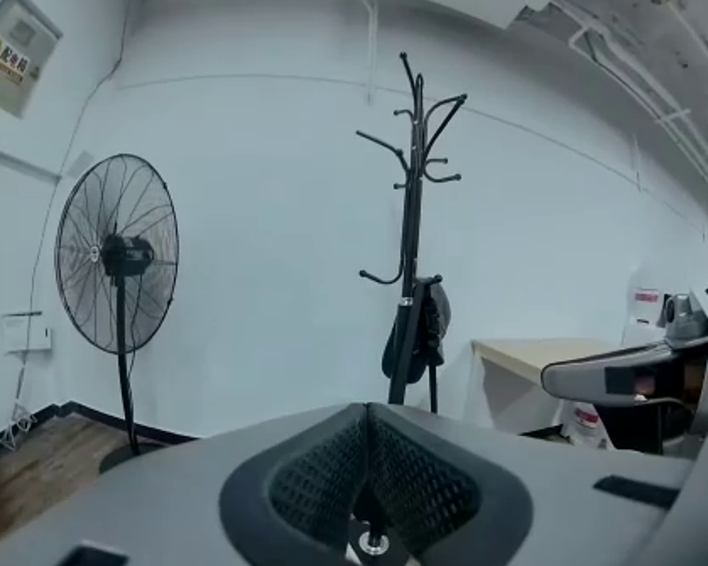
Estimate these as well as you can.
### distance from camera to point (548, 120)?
56.4 inches.

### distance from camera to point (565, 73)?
57.0 inches.

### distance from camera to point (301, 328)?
50.4 inches.

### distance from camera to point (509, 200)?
54.9 inches.

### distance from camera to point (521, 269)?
55.5 inches.

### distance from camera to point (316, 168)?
49.9 inches.

